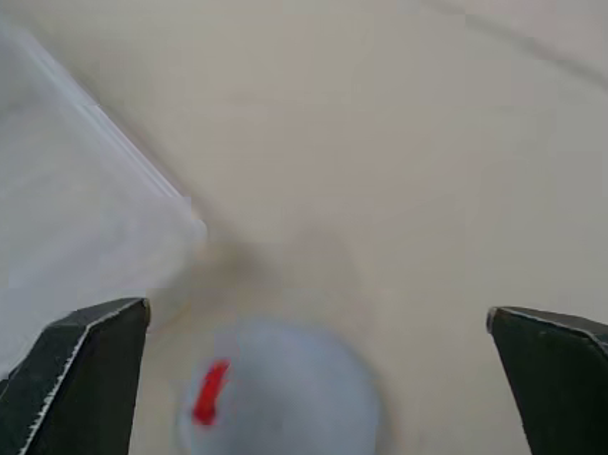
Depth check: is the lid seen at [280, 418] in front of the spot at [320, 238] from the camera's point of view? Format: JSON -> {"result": true}
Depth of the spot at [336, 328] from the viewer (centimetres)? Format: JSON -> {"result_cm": 16.0}
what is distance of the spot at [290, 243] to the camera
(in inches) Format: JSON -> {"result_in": 6.8}
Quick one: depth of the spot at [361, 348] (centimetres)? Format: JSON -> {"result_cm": 15.6}
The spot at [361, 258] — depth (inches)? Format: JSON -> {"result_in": 7.0}
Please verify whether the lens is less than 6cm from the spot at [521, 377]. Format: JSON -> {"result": false}
